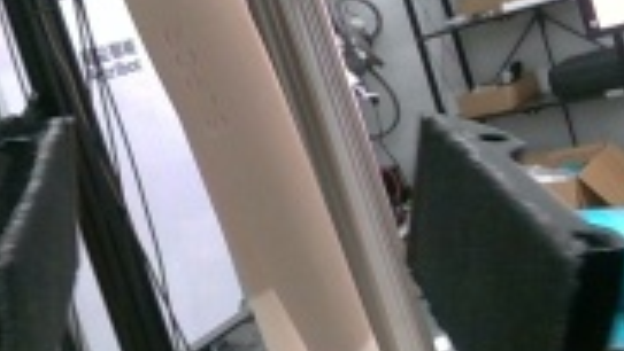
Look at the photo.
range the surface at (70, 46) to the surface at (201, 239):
1.3 metres.
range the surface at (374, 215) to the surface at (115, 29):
2.3 metres.
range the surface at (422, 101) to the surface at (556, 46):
0.6 metres.
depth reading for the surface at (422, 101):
3.3 metres.
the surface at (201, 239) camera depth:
2.6 metres.
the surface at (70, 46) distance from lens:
1.4 metres.
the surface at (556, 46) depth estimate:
3.0 metres.
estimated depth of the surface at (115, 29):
2.3 metres.
